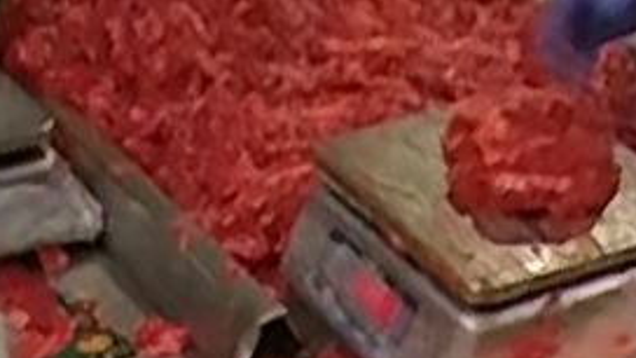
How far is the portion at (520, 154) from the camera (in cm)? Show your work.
Edge pixels: (445, 167), (620, 167)
True size: about 11.2 cm
Apparent size = 620 - 445 = 175 px
Focal length: about 1460 px
Distance from the camera = focal length * true size / apparent size = 1460 * 11.2 / 175 = 93.4 cm
